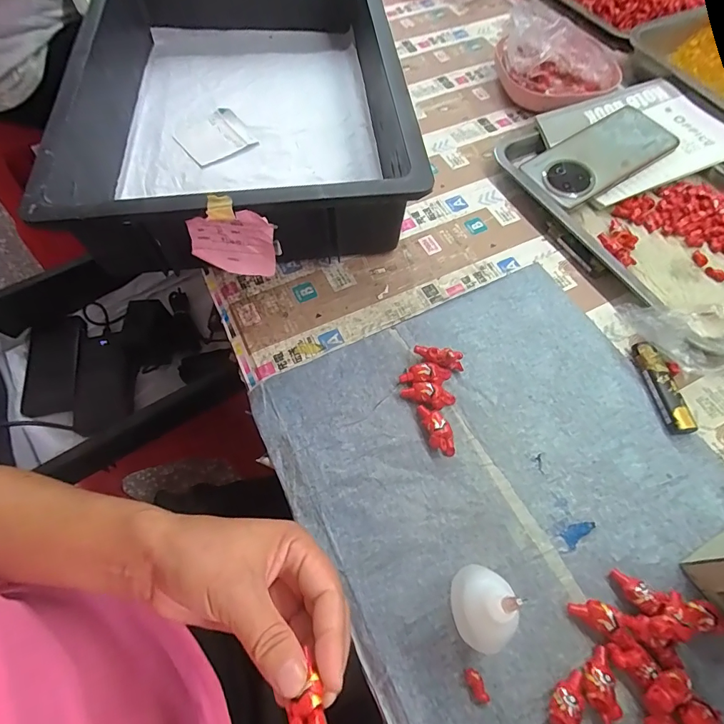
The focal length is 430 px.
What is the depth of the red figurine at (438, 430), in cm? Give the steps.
Opposite edges: (426, 406), (445, 456)
Actual span: about 4.1 cm
Apparent span = sqrt((445 - 426)^2 + (456 - 406)^2) = 53 px
Depth = focal length * actual span / apparent span = 430 * 4.1 / 53 = 33.3 cm
